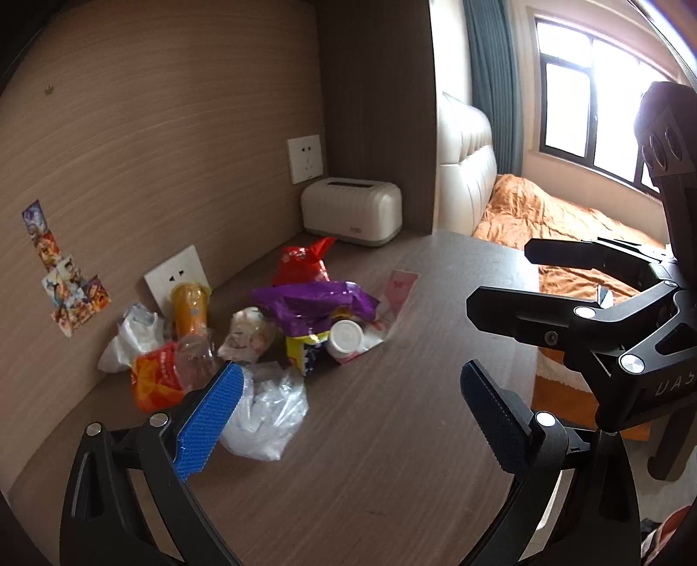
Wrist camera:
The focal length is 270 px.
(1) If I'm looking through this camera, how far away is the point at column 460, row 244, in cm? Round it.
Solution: 44
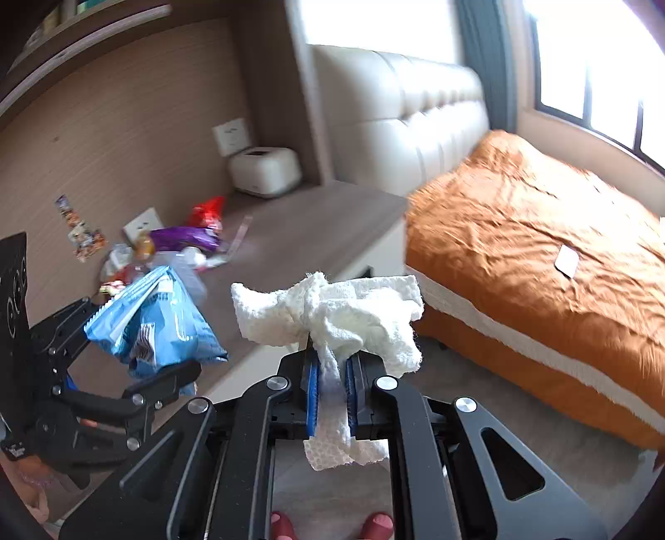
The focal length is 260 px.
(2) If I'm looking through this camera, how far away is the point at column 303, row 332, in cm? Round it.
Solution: 12
